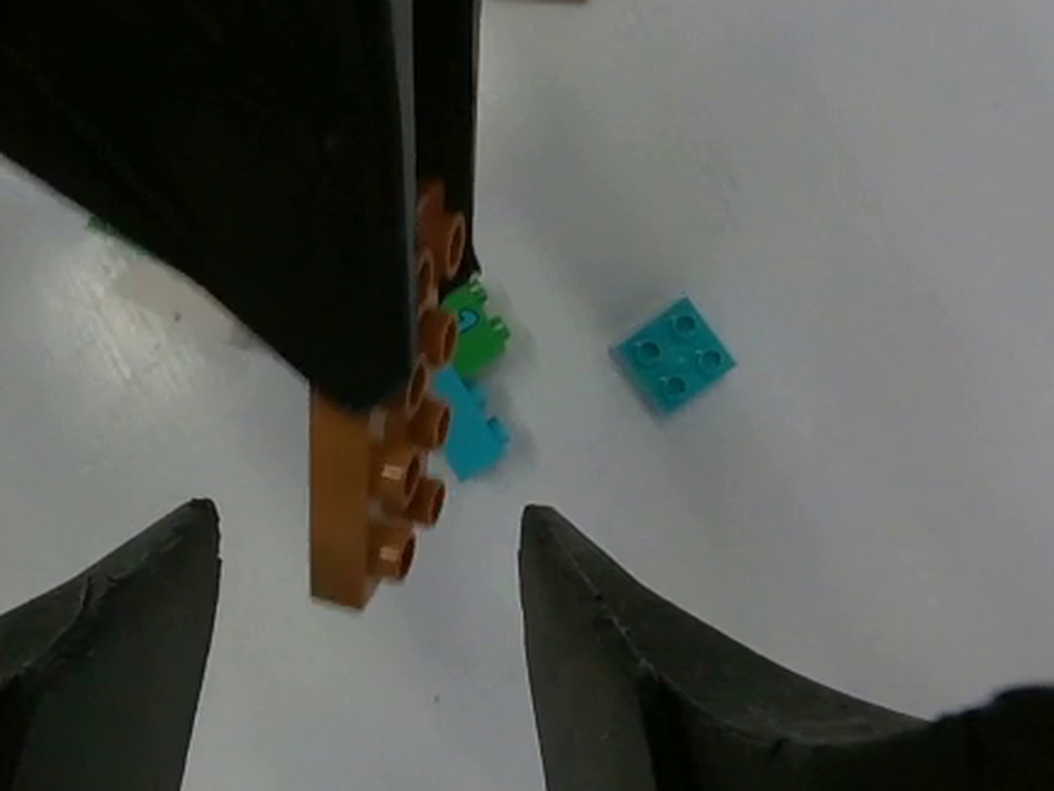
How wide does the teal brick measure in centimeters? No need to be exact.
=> 4 cm
